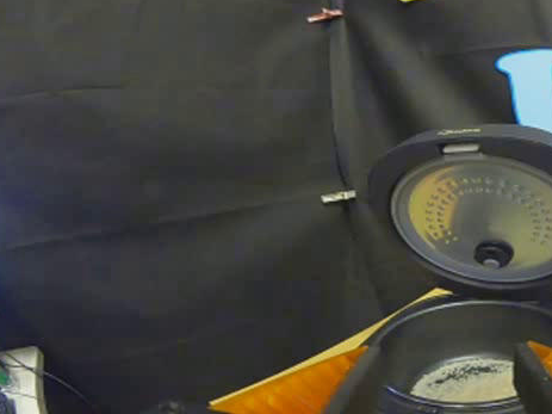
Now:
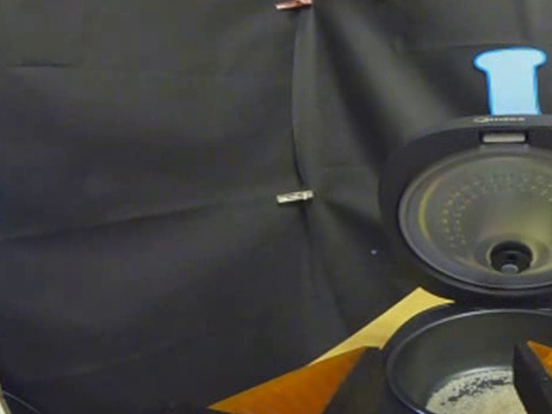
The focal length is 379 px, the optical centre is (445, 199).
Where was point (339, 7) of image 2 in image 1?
[367, 17]
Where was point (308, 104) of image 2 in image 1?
[346, 110]
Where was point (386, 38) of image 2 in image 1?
[413, 45]
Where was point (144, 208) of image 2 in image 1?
[195, 210]
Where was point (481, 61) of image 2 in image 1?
[502, 63]
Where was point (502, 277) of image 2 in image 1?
[486, 271]
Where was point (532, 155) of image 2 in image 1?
[491, 162]
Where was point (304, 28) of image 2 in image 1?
[337, 38]
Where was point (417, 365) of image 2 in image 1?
[401, 352]
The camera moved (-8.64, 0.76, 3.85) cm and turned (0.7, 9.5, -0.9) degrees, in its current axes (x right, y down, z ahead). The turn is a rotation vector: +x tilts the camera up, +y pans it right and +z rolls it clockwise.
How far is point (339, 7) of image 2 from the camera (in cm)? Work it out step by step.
Match in image 1: (367, 17)
Lens distortion: too large to triangulate
Estimated depth ≈ 97.0 cm
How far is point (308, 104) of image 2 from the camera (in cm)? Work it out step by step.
Match in image 1: (346, 110)
Lens distortion: too large to triangulate
Estimated depth ≈ 104.9 cm
